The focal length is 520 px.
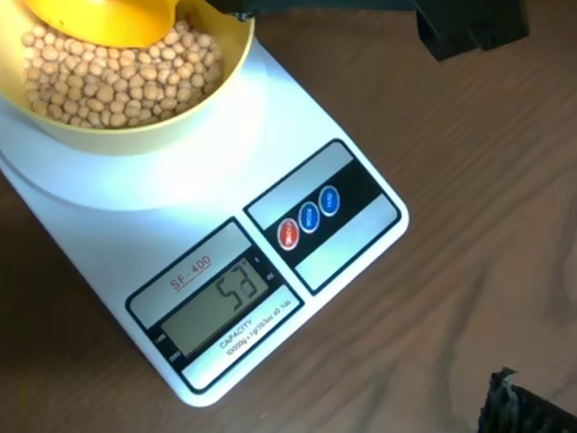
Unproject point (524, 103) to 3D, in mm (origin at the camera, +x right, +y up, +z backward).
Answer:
(148, 71, -341)

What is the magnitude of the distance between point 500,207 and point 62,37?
0.833 feet

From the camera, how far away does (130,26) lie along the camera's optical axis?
0.732 feet

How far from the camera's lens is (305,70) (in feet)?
1.04

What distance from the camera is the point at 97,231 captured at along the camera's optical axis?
0.774ft

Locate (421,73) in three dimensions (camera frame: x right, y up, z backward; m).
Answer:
(0.082, 0.090, -0.334)

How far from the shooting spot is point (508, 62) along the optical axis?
350mm

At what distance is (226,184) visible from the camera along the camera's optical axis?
257 millimetres

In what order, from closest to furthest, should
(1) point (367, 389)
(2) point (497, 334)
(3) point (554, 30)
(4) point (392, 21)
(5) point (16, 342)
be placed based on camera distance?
(5) point (16, 342) < (1) point (367, 389) < (2) point (497, 334) < (4) point (392, 21) < (3) point (554, 30)

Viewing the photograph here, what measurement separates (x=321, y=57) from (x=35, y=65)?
168 millimetres

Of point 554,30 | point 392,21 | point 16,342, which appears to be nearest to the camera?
point 16,342

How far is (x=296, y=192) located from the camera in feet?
0.87

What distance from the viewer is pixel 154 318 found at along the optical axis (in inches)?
9.03

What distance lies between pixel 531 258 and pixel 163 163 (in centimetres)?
21.1

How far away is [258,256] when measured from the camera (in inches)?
9.91

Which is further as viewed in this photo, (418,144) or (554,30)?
(554,30)

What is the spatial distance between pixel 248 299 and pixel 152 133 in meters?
0.09

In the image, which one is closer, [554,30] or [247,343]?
[247,343]

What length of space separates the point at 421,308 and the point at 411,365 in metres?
0.03

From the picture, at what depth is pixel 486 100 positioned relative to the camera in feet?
1.10

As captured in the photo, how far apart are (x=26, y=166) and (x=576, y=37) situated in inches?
14.16

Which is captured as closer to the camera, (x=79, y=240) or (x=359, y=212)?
(x=79, y=240)

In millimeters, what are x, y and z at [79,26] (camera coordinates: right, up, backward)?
(-92, 84, -221)
